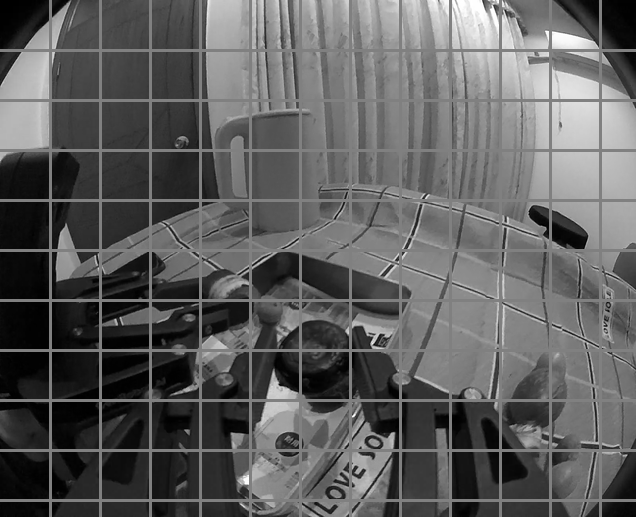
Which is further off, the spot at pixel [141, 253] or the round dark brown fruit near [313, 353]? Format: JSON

{"result": "spot at pixel [141, 253]"}

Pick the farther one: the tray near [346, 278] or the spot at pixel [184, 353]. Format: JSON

{"result": "tray near [346, 278]"}

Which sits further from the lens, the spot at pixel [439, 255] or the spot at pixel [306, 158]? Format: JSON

{"result": "spot at pixel [306, 158]"}

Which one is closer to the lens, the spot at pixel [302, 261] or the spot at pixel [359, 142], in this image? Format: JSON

{"result": "spot at pixel [302, 261]"}

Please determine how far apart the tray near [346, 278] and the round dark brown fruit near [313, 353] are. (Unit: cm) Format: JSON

{"result_cm": 13.9}

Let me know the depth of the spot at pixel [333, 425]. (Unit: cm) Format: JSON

{"result_cm": 14.2}

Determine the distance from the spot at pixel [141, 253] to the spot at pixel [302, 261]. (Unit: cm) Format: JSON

{"result_cm": 30.7}

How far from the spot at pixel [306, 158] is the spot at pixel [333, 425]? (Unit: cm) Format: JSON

{"result_cm": 38.2}

